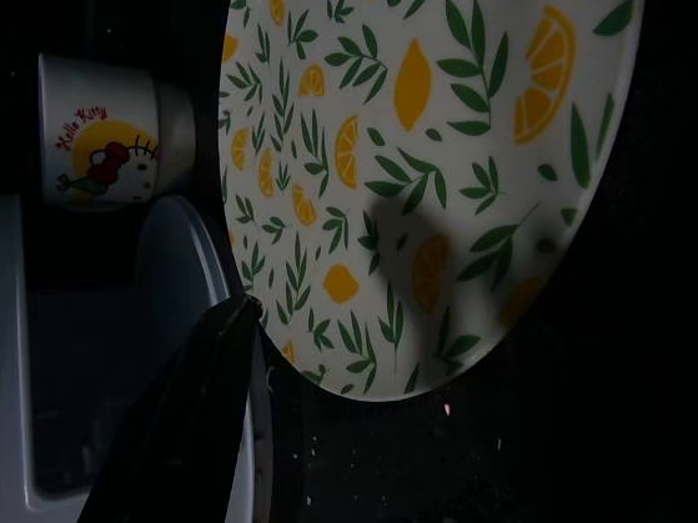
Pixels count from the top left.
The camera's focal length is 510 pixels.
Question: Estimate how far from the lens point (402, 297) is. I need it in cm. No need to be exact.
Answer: 15 centimeters

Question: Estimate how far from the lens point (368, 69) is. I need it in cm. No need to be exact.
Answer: 16 centimeters

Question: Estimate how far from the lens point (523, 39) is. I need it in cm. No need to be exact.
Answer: 10 centimeters

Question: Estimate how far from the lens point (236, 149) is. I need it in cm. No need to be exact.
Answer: 21 centimeters

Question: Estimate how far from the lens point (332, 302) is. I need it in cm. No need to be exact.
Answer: 18 centimeters

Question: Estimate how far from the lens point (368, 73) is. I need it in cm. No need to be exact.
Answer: 16 centimeters

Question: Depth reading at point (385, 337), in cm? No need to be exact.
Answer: 15 centimeters

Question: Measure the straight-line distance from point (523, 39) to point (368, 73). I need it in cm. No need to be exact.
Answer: 7 centimeters

